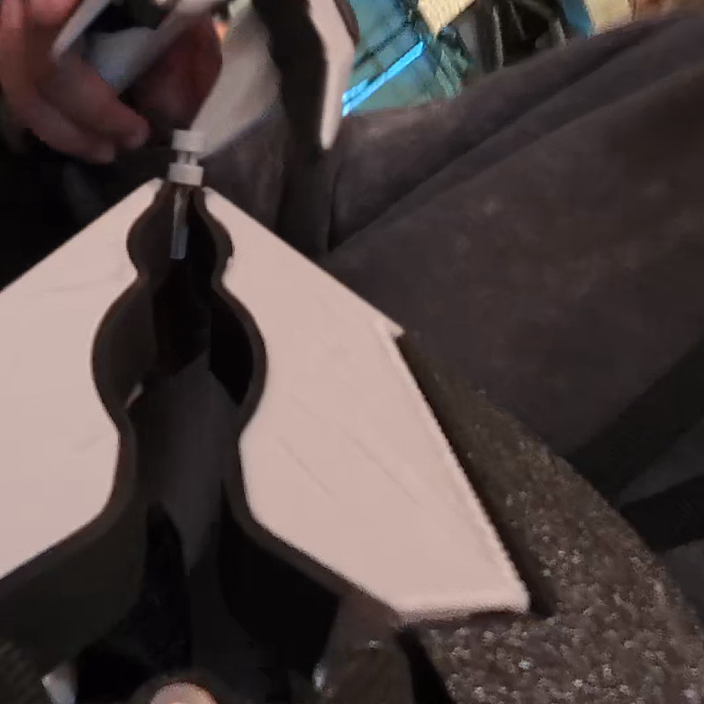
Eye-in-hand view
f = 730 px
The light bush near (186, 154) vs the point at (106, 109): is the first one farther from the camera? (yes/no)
no
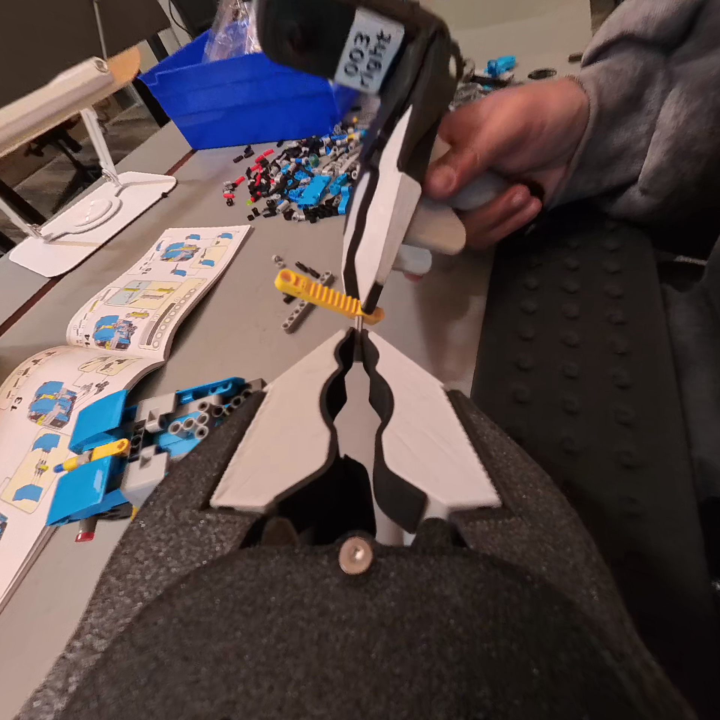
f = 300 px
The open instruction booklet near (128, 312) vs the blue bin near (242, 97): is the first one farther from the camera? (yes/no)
no
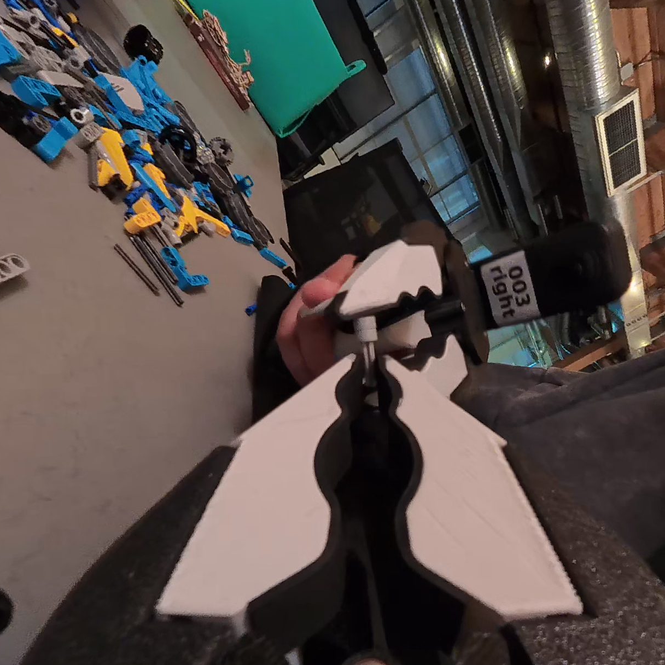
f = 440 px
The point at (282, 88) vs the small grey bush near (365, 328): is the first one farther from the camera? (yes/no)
yes
